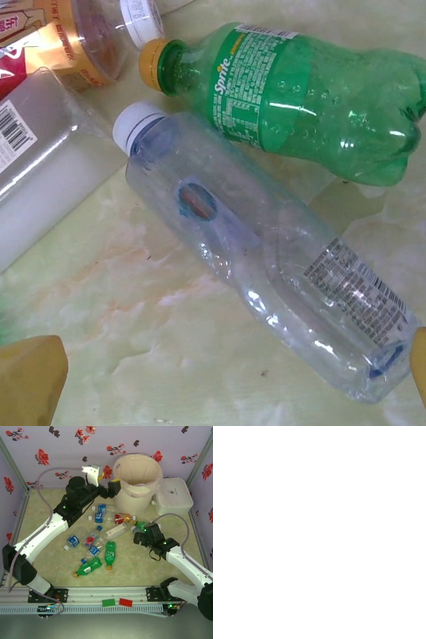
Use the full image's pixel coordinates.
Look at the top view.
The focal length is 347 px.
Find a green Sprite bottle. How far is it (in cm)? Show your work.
Pixel: (325, 89)
Endpoints: (263, 150), (303, 35)
Span in the image = sqrt((303 - 263)**2 + (150 - 35)**2) = 122 px
Actual span ~ 5.7 cm
Distance from the camera = focal length * actual span / span in the image = 347 * 5.7 / 122 = 16.2 cm
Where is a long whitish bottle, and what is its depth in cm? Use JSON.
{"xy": [6, 186], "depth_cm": 17.7}
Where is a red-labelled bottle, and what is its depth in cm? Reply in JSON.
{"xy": [25, 37], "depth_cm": 19.2}
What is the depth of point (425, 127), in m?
0.197
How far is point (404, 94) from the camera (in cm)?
14.6
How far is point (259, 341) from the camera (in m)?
0.190
